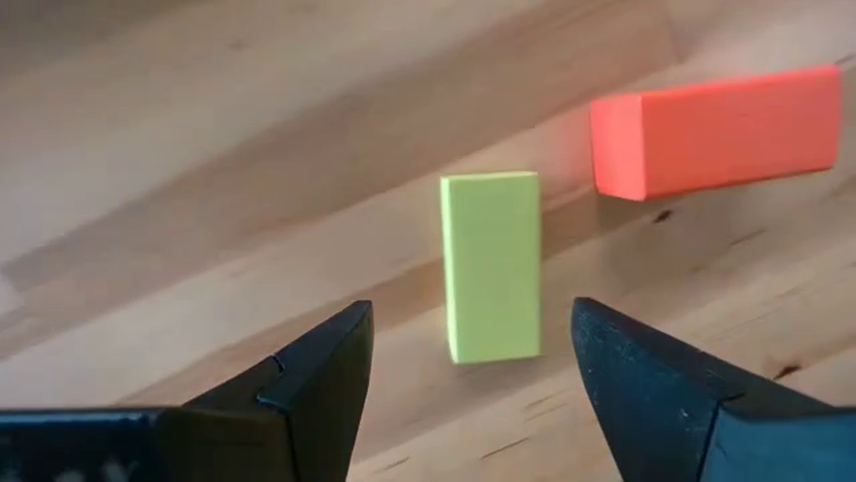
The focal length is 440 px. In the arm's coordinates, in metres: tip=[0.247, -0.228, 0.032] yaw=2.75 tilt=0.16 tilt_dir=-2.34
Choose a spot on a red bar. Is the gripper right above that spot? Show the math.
Red bar: pixel (717, 131)
Where the gripper would land: (463, 280)
Gap right in the picture ≈ 0.070 m
Gap up in the picture ≈ 0.046 m
Picture right, in the arm's axes = (cos(yaw), sin(yaw)) = (cos(2.75), sin(2.75)) = (-0.924, 0.382)
Picture up, in the arm's axes = (-sin(yaw), cos(yaw)) = (-0.382, -0.924)
Move = gap right × picture right + gap up × picture up = 0.070 × (-0.924, 0.382) + 0.046 × (-0.382, -0.924) = (-0.082, -0.016) m
New position = tip + move = (0.247, -0.228) + (-0.082, -0.016) = (0.165, -0.244) m
Length of the move = √((-0.082)² + (-0.016)²) = 0.084 m
Lined up (within 0.02 m)? 0.084 ≥ 0.02, so no
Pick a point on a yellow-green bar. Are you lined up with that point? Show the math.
Yellow-green bar: pixel (491, 265)
Where the gripper would land: (463, 280)
Gap right in the picture ≈ 0.009 m
Gap up in the picture ≈ 0.005 m
Picture right, in the arm's axes = (cos(yaw), sin(yaw)) = (cos(2.75), sin(2.75)) = (-0.924, 0.382)
Picture up, in the arm's axes = (-sin(yaw), cos(yaw)) = (-0.382, -0.924)
Move = gap right × picture right + gap up × picture up = 0.009 × (-0.924, 0.382) + 0.005 × (-0.382, -0.924) = (-0.010, -0.001) m
New position = tip + move = (0.247, -0.228) + (-0.010, -0.001) = (0.237, -0.229) m
Length of the move = √((-0.010)² + (-0.001)²) = 0.010 m
Lined up (within 0.02 m)? 0.010 < 0.02, so yes
